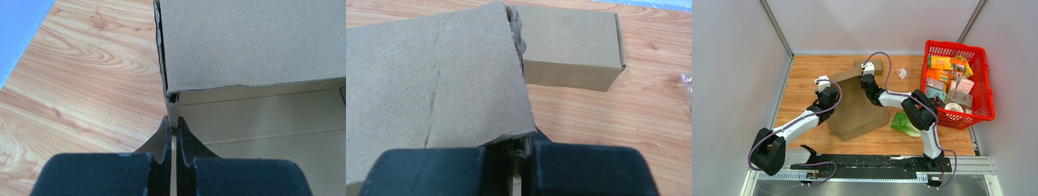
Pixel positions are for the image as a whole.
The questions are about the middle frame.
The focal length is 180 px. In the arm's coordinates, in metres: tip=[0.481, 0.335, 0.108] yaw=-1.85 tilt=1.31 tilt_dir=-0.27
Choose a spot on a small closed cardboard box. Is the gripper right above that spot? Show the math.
Small closed cardboard box: pixel (568, 45)
Where the gripper would land: (510, 118)
Error right in the image ~ 0.069 m
Error up in the image ~ 0.107 m
Image right, in the arm's axes = (cos(yaw), sin(yaw)) = (cos(-1.85), sin(-1.85)) = (-0.276, -0.961)
Image up, in the arm's axes = (-sin(yaw), cos(yaw)) = (0.961, -0.276)
Move = error right * image right + error up * image up = 0.069 * (-0.276, -0.961) + 0.107 * (0.961, -0.276) = (0.084, -0.096) m
Goal = tip + move = (0.481, 0.335) + (0.084, -0.096) = (0.565, 0.239) m
Length of the move = sqrt(0.084**2 + (-0.096)**2) = 0.128 m
Lined up (within 0.02 m)? 0.128 >= 0.02, so no
